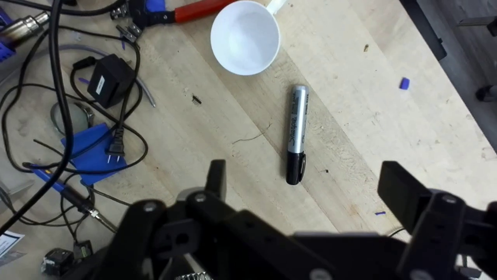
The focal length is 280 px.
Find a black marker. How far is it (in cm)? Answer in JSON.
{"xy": [297, 130], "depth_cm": 37.4}
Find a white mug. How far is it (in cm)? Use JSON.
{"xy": [245, 39], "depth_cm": 35.6}
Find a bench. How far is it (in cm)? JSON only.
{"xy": [365, 124], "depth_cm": 37.9}
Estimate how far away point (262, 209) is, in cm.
44.6
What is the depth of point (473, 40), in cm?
112.8
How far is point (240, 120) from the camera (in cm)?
40.6
